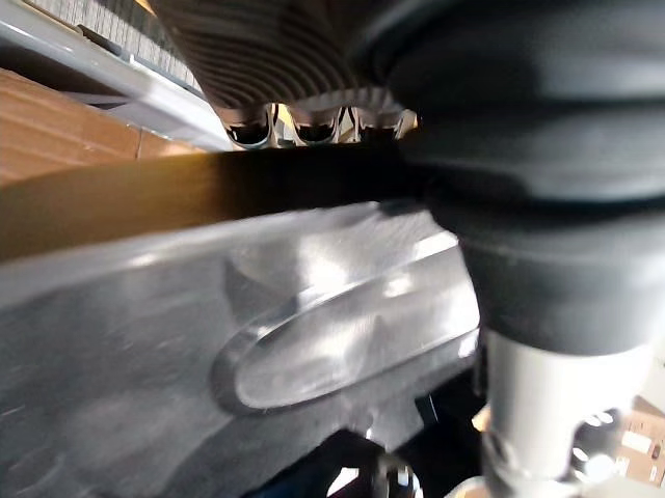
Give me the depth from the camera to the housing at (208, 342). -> roughly 8.5 cm
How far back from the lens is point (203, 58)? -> roughly 6.9 cm
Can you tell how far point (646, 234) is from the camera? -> roughly 4.7 cm
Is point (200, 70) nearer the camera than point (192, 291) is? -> yes
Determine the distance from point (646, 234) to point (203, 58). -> roughly 8.9 cm
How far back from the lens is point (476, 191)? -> roughly 5.8 cm
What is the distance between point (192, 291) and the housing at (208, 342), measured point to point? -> roughly 2.7 cm
